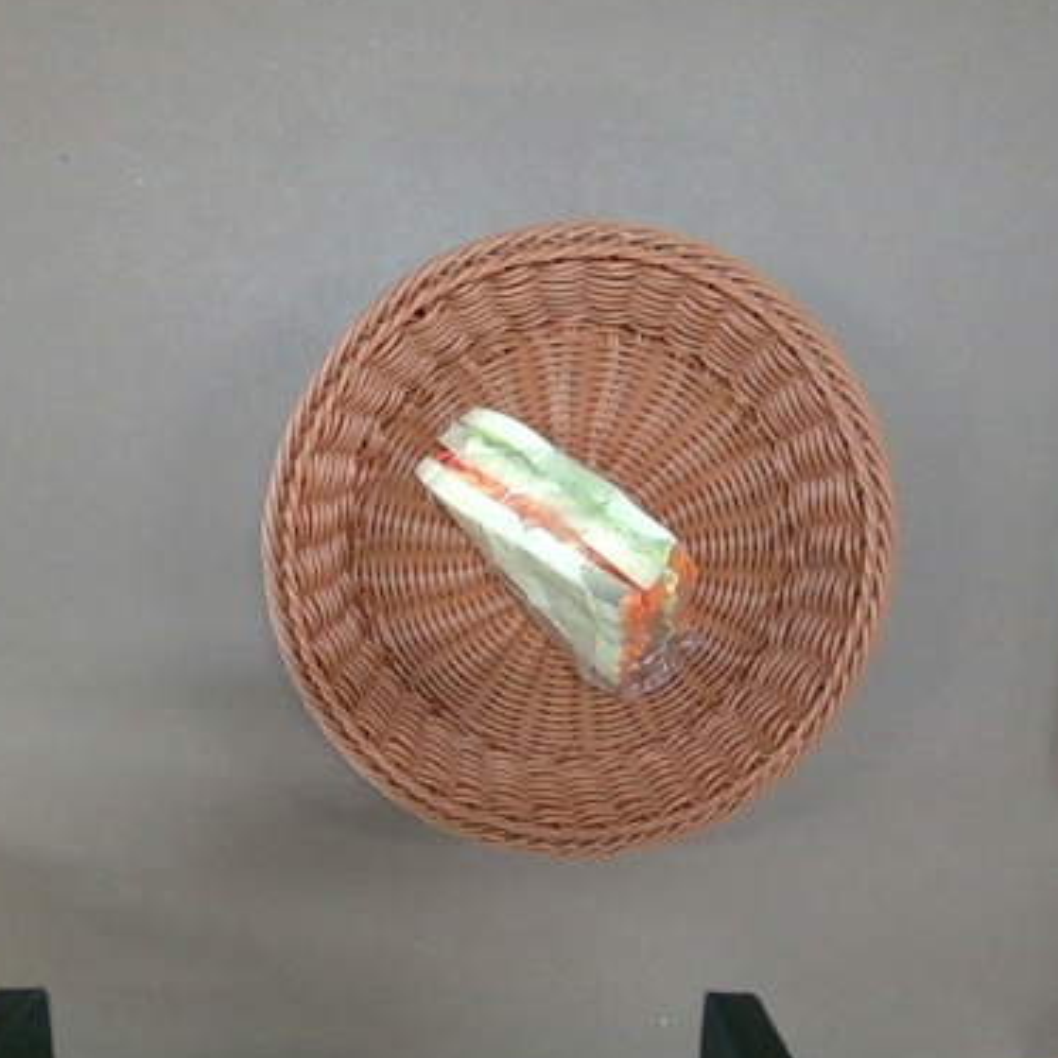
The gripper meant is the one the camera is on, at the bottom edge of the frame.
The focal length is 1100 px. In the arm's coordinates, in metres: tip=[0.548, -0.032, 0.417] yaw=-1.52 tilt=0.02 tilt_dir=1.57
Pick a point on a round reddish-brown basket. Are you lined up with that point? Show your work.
Round reddish-brown basket: at (324, 628)
Spot straight below the gripper: (456, 629)
Error right in the image ≈ -0.064 m
Error up in the image ≈ 0.005 m
Image right, in the arm's axes = (cos(yaw), sin(yaw)) = (cos(-1.52), sin(-1.52)) = (0.051, -0.999)
Image up, in the arm's axes = (-sin(yaw), cos(yaw)) = (0.999, 0.051)
Move = error right × image right + error up × image up = -0.064 × (0.051, -0.999) + 0.005 × (0.999, 0.051) = (0.002, 0.064) m
Goal = tip + move = (0.548, -0.032) + (0.002, 0.064) = (0.550, 0.032) m
Distance to move = √(0.002² + 0.064²) = 0.064 m
Lined up (within 0.02 m)? 0.064 ≥ 0.02, so no
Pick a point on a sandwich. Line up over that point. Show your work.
Sandwich: at (557, 540)
Spot straight below the gripper: (456, 629)
Error right in the image ≈ 0.045 m
Error up in the image ≈ 0.050 m
Image right, in the arm's axes = (cos(yaw), sin(yaw)) = (cos(-1.52), sin(-1.52)) = (0.051, -0.999)
Image up, in the arm's axes = (-sin(yaw), cos(yaw)) = (0.999, 0.051)
Move = error right × image right + error up × image up = 0.045 × (0.051, -0.999) + 0.050 × (0.999, 0.051) = (0.052, -0.042) m
Goal = tip + move = (0.548, -0.032) + (0.052, -0.042) = (0.600, -0.074) m
Distance to move = √(0.052² + (-0.042)²) = 0.067 m
Lined up before moving (within 0.02 m)? 0.067 ≥ 0.02, so no
